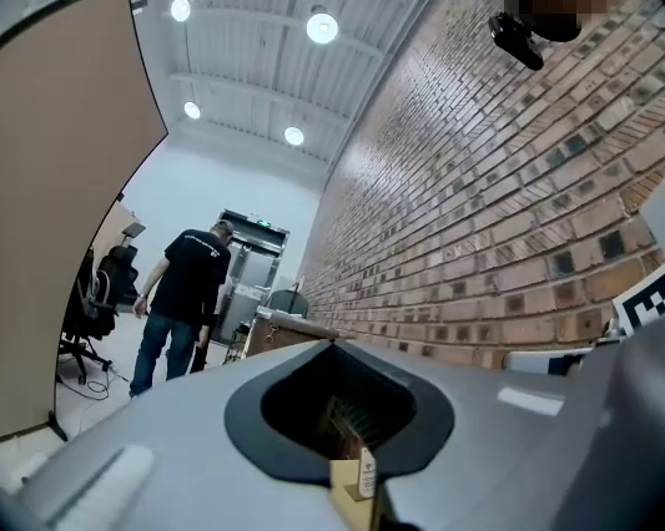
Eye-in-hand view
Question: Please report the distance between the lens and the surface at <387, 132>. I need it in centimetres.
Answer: Around 143.2 centimetres.

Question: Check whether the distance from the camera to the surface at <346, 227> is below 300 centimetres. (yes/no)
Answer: Yes.

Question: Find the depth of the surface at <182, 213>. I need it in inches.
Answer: 138.7 inches.

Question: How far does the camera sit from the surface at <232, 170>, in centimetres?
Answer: 412.0 centimetres or so.

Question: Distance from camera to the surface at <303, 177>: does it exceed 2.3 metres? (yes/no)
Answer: Yes.

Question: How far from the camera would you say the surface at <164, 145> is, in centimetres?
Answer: Depth: 345.4 centimetres.

